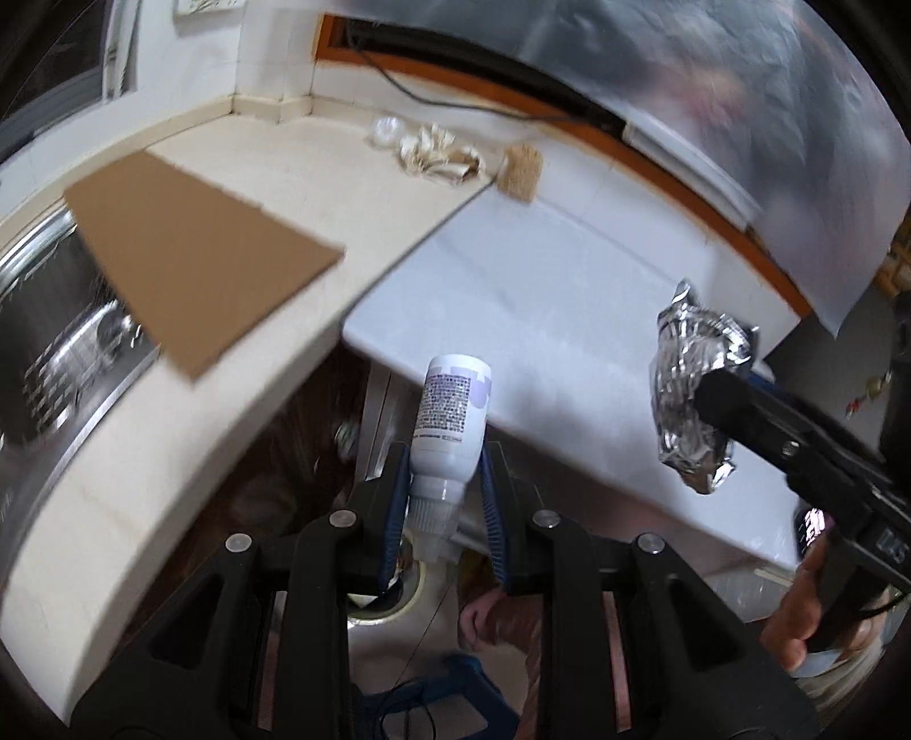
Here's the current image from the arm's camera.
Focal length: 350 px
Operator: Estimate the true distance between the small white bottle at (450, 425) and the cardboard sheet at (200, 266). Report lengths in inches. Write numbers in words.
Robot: ten inches
